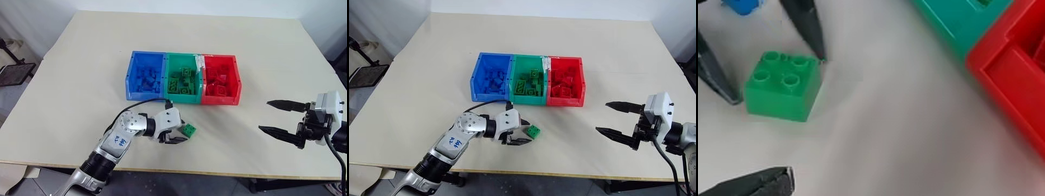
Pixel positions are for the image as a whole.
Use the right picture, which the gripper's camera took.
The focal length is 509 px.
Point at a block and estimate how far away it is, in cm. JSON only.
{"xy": [784, 83], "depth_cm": 25.7}
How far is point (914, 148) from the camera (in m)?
0.265
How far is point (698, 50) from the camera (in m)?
0.258
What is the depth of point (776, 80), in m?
0.262
